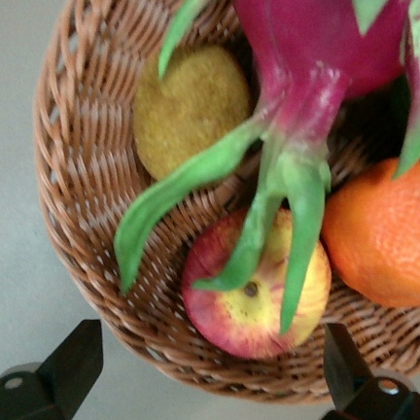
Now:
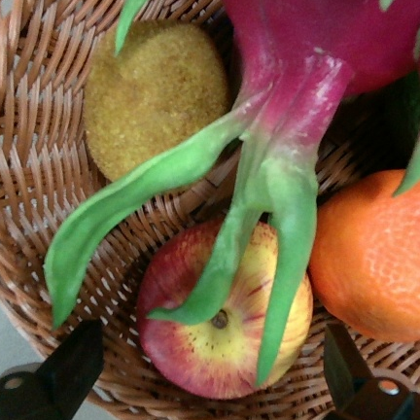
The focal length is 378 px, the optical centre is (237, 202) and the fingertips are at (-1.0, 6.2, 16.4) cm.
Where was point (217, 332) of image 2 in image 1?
[249, 300]
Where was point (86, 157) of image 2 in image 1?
[134, 160]
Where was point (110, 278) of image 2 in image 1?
[158, 262]
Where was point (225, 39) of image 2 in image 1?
[245, 53]
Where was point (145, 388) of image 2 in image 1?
[191, 352]
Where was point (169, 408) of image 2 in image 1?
[212, 368]
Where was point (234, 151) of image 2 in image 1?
[258, 150]
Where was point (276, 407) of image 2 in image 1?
[304, 369]
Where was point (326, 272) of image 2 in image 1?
[340, 248]
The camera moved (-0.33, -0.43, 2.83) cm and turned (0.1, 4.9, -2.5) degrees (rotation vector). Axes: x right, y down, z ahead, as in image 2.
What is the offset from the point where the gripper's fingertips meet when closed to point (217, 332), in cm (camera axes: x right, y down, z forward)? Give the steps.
In image 1: (249, 300)
Lens distortion: small
With the camera's turn undone = (249, 300) rotated by (-0.1, -4.9, 2.5) degrees = (212, 301)
Parallax in y = 301 - 332 = -31 px
Pixels from centre = 301 - 202 = 99 px
Depth = (focal length · move down - pixels from centre · move ahead) / parallax = (378 · (-0.43) - 99 · 2.83) / (-31) = (-162.54 - 280.17) / (-31) = -442.71 / (-31) = 14.3 cm
Right of the camera = (x - centre x) · depth / focal length = (217 - 237) · 14.3 / 378 = -0.8 cm
Down from the camera = (y - centre y) · depth / focal length = (332 - 202) · 14.3 / 378 = 4.9 cm
Offset = (right, down, depth) - fingertips = (-0.8, 4.9, 14.3) - (-1.0, 6.2, 16.4) = (0.2, -1.3, -2.1) cm
Is that point where the fingertips would close? maybe
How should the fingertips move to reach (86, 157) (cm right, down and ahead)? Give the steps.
In image 1: (134, 160)
Lens distortion: small, but the shift is too small to rely on once the turn is undone
Depth by eye ≈ 16.8 cm
Right of the camera = (x - centre x) · depth / focal length = (86 - 237) · 16.8 / 378 = -6.7 cm
Down from the camera = (y - centre y) · depth / focal length = (157 - 202) · 16.8 / 378 = -2.0 cm
Offset = (right, down, depth) - fingertips = (-6.7, -2.0, 16.8) - (-1.0, 6.2, 16.4) = (-5.7, -8.2, 0.4) cm
Is that point where the fingertips would close? no
